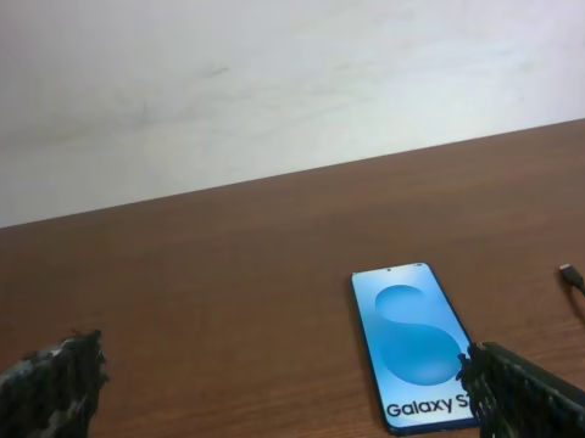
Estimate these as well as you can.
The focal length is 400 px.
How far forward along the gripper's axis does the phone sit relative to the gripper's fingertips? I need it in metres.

0.170m

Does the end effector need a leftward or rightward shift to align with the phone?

right

